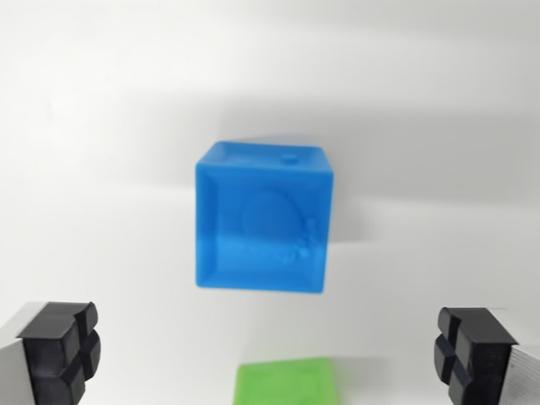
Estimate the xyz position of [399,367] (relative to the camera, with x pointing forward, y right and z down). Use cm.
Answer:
(25.1, 7.2, 9.6)

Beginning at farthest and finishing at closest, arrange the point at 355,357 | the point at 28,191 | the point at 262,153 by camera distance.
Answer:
the point at 355,357 > the point at 28,191 > the point at 262,153

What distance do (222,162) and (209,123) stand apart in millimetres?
49

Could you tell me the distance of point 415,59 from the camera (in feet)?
0.66

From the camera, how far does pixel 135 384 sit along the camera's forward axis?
0.26 metres

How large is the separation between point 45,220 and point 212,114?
0.11m

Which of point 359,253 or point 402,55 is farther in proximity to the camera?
point 359,253

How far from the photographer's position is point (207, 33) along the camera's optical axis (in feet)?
0.65

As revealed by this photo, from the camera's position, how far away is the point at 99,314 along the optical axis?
0.24 meters

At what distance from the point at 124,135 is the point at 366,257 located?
0.14 m

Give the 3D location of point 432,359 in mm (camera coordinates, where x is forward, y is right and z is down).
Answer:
(249, 90, 90)

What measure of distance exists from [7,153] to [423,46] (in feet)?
0.69

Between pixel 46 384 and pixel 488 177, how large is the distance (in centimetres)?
20.7

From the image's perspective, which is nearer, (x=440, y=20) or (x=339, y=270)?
(x=440, y=20)

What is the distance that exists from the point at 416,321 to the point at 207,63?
17.8cm

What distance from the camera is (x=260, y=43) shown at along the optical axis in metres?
0.20

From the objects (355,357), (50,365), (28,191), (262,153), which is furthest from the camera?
(355,357)

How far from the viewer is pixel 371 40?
199 mm

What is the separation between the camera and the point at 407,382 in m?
0.25

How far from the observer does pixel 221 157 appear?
178 mm

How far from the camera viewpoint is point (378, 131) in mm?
211

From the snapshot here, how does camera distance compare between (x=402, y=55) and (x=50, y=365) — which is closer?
(x=50, y=365)

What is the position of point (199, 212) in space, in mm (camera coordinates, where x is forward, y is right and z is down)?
(170, -31, 3)
